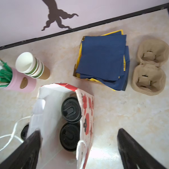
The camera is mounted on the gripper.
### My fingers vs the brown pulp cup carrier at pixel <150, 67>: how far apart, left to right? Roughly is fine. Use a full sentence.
The side-to-side move that centers the gripper on the brown pulp cup carrier at pixel <150, 67> is 11 inches right.

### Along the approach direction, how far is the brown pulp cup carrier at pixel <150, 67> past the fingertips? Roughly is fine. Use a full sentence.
The fingertips would draw level with the brown pulp cup carrier at pixel <150, 67> after a forward move of 11 inches.

